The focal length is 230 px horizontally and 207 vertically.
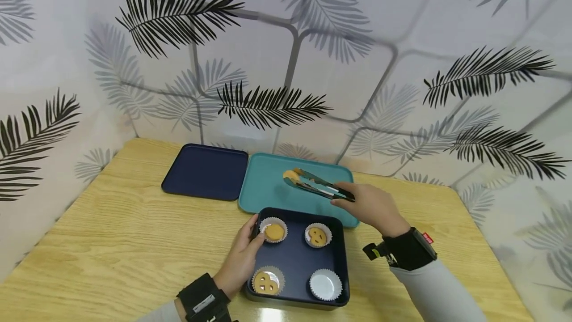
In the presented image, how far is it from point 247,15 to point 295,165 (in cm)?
40.6

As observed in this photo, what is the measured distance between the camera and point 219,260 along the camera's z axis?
45.5 centimetres

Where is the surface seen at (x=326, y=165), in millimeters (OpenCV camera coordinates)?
(124, 13, 691)

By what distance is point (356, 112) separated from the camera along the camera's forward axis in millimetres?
543

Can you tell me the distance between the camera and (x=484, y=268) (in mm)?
552

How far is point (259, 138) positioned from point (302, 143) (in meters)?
0.12

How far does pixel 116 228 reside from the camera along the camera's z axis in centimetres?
47.0

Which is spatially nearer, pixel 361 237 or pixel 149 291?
pixel 149 291

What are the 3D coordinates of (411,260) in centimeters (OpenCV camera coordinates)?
(20.1, 17.4, 36.6)

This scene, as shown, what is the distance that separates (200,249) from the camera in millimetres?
465

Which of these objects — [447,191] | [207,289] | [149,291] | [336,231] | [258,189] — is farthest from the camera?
[447,191]

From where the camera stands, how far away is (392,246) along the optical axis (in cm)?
38.0

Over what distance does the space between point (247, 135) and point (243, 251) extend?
0.34m

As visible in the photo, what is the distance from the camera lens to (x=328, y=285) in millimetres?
439

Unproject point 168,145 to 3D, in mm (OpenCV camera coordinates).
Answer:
(-330, -51, 654)

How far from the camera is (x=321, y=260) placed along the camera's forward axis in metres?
0.49

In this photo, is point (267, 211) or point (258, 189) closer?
point (267, 211)

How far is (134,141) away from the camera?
65.0cm

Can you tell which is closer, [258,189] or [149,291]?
[149,291]

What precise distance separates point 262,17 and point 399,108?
0.35 m

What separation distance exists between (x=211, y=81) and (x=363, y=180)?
1.672ft

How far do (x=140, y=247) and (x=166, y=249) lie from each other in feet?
0.16

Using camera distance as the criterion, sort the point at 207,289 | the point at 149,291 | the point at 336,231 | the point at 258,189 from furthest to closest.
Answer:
1. the point at 258,189
2. the point at 336,231
3. the point at 149,291
4. the point at 207,289
